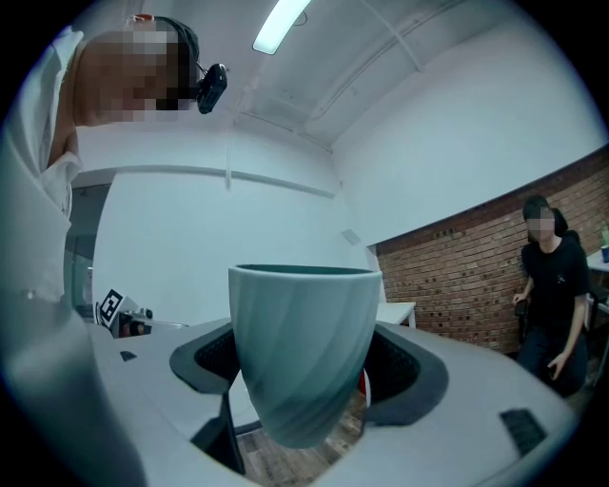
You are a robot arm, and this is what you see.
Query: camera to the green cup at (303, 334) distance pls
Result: roughly 5.7 cm
